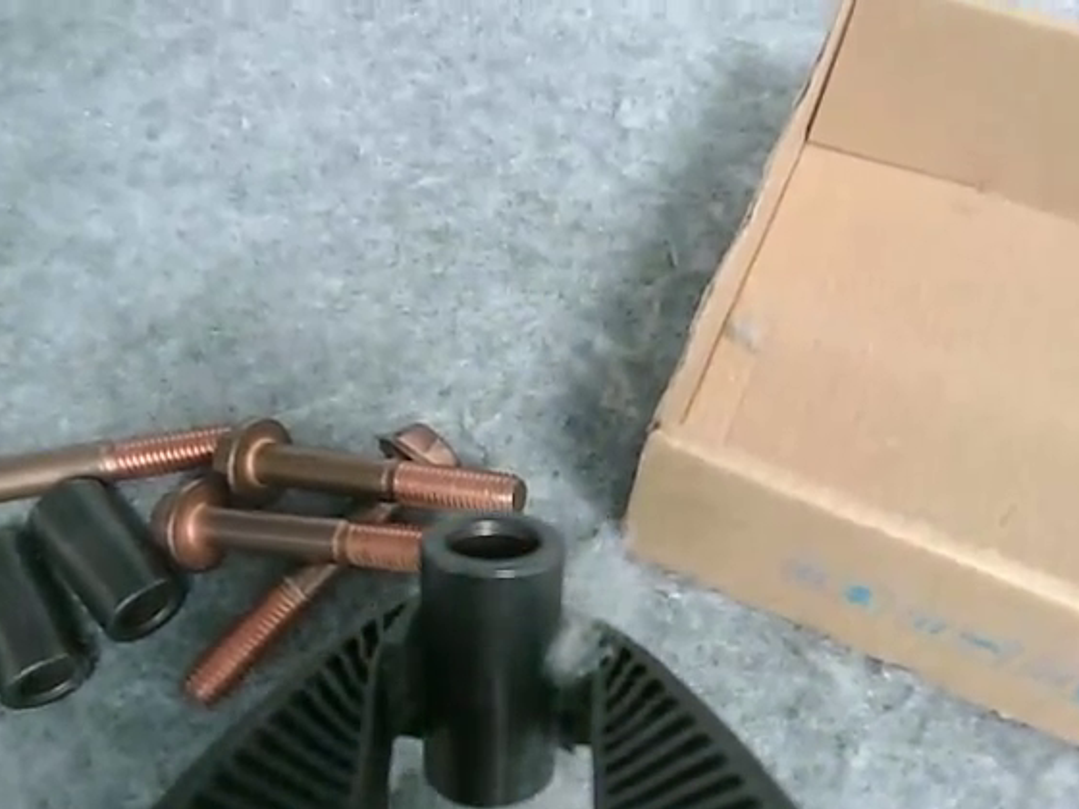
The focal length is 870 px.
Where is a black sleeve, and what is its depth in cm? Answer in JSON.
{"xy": [486, 576], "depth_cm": 11.0}
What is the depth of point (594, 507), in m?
0.202
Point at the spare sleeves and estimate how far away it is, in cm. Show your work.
Pixel: (101, 559)
Edges: (55, 488), (159, 627)
Apparent size = √((159 − 55)² + (627 − 488)²) = 174 px
Physical size ≈ 3.9 cm
Distance from the camera = focal length × physical size ÷ apparent size = 870 × 3.9 ÷ 174 = 19.5 cm
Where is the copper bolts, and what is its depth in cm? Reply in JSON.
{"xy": [326, 469], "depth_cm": 19.0}
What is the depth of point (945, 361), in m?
0.221
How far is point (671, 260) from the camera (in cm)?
24.0
